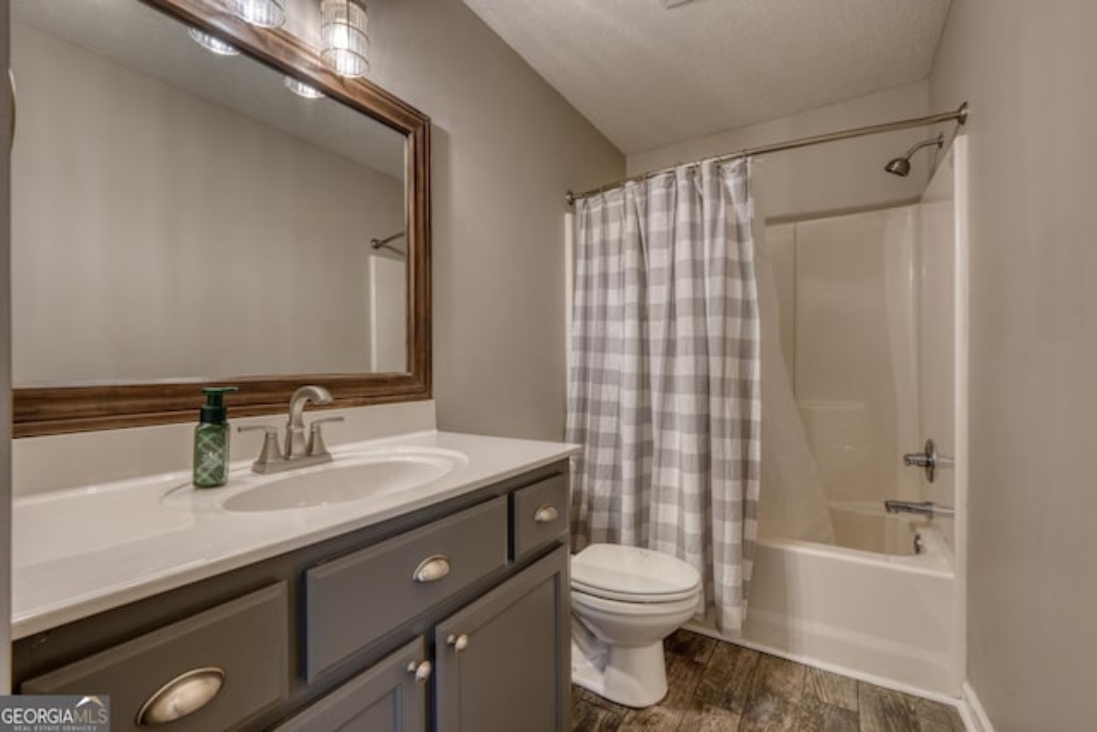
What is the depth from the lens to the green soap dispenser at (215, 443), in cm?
89.2
